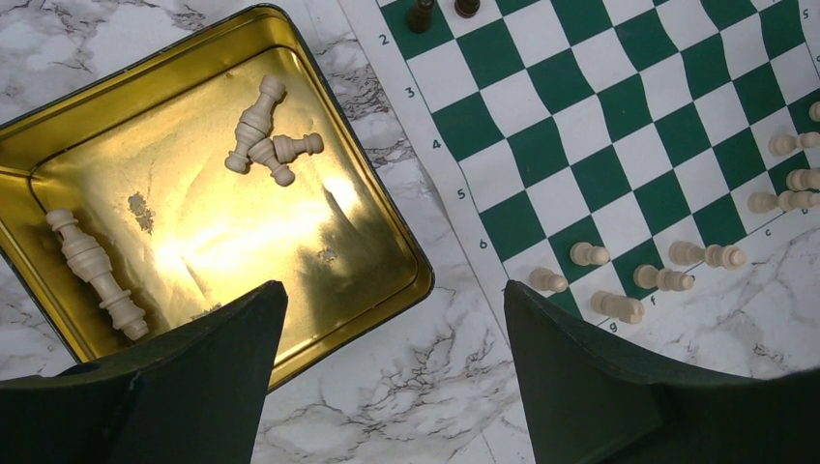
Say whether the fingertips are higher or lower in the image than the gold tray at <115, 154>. Lower.
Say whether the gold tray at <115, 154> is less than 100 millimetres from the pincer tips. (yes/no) No.
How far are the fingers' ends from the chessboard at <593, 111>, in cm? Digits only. 22.0
